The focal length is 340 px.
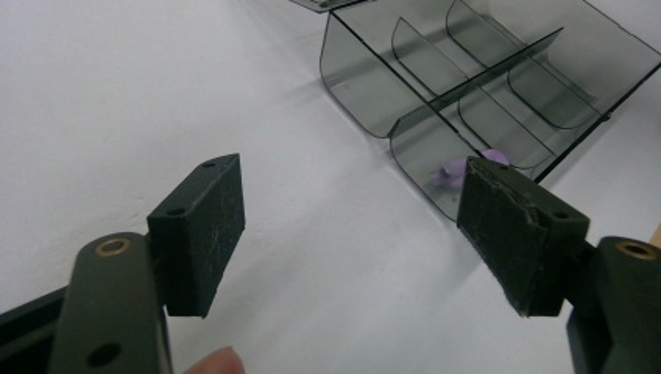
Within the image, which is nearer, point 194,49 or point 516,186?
point 516,186

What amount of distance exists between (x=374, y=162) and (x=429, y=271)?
6.1 centimetres

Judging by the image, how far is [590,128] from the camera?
0.529 feet

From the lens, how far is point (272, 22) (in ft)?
0.715

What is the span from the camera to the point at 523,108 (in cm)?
22.3

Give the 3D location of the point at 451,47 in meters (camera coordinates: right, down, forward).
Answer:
(0.087, -0.101, 0.244)

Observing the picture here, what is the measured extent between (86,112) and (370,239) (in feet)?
0.481

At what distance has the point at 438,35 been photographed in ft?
0.812

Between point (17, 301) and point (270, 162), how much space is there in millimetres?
107

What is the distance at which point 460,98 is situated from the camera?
0.207m

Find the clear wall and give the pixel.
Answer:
(420, 147)

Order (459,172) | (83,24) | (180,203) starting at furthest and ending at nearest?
(83,24), (459,172), (180,203)

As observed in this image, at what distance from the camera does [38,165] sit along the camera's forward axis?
14.3 centimetres

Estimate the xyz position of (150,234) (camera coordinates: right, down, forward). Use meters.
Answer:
(-0.039, 0.010, 0.072)

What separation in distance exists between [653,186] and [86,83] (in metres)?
0.342

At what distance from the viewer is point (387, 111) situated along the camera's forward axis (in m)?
0.165

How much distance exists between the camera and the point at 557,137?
0.215m

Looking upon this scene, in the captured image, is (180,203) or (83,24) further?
(83,24)
